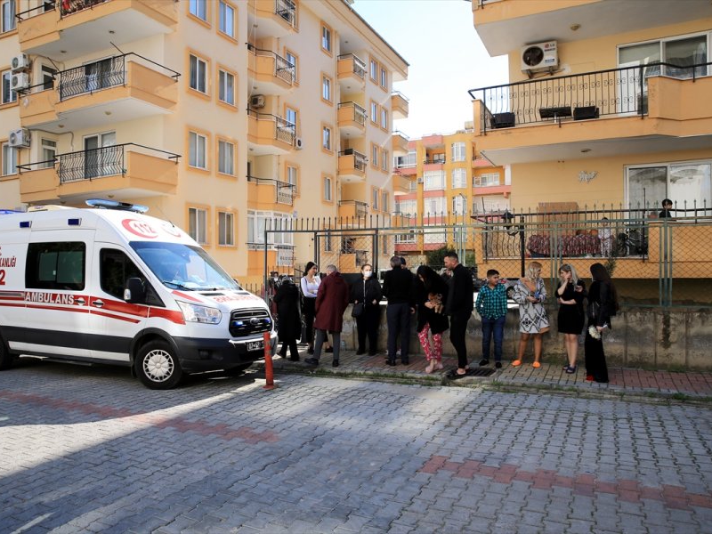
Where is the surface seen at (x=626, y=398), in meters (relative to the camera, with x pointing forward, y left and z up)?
(8.28, -3.96, -1.92)

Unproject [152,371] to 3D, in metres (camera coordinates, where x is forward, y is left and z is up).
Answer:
(8.84, 3.23, -1.66)

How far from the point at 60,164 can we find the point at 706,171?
2225 cm

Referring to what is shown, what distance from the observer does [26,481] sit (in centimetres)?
496

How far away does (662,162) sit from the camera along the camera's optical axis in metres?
15.0

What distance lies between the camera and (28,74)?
24098 millimetres

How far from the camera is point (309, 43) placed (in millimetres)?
32582

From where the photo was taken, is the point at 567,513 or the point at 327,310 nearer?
the point at 567,513

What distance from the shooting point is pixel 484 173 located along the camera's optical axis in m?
60.8

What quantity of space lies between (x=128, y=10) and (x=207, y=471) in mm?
19547

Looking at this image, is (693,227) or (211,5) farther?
(211,5)

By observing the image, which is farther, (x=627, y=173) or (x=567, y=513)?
(x=627, y=173)

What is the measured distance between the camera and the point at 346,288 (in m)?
10.8

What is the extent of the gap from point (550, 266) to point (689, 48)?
7.30 m

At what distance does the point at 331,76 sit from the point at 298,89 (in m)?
4.10

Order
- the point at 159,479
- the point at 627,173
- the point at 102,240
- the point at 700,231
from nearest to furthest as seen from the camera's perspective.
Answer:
1. the point at 159,479
2. the point at 102,240
3. the point at 700,231
4. the point at 627,173

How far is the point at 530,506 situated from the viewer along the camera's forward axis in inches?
176

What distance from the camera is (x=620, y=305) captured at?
33.9ft

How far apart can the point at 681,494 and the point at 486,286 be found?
607 cm

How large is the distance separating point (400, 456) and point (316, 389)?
3478 mm

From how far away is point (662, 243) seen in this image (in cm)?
1161

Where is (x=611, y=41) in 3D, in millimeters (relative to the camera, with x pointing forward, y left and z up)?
(15249, -6909, 6094)

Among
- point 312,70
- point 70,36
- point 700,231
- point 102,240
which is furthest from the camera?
point 312,70
